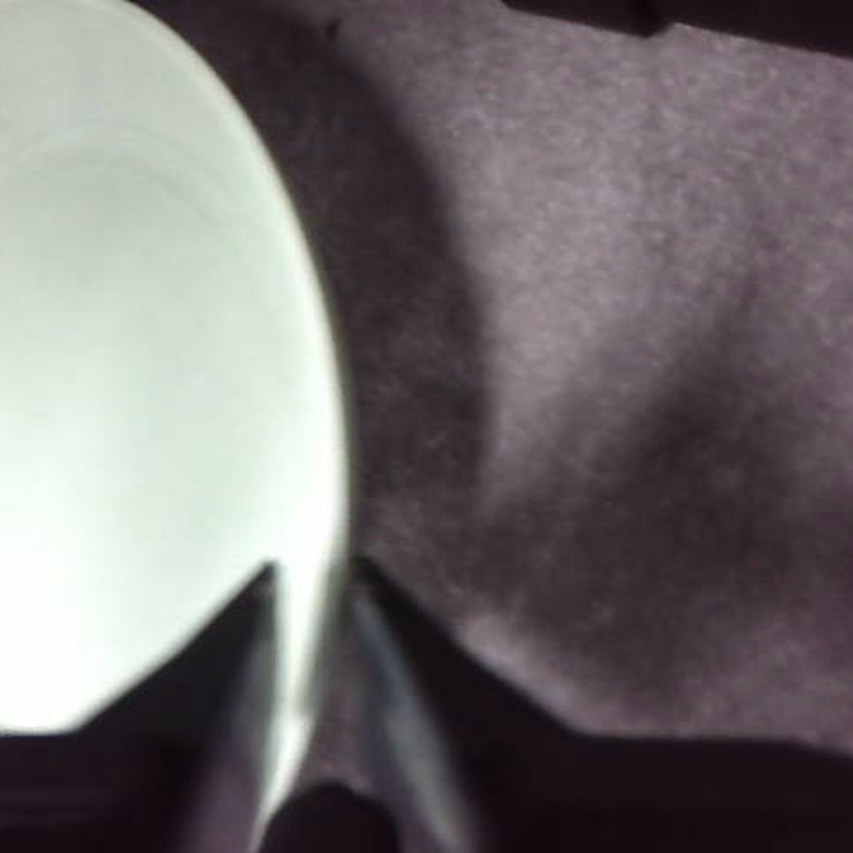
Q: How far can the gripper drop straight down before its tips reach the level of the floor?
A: 0.7 inches
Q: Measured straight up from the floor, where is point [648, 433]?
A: 0.0 inches
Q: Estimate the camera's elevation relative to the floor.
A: 4.8 inches
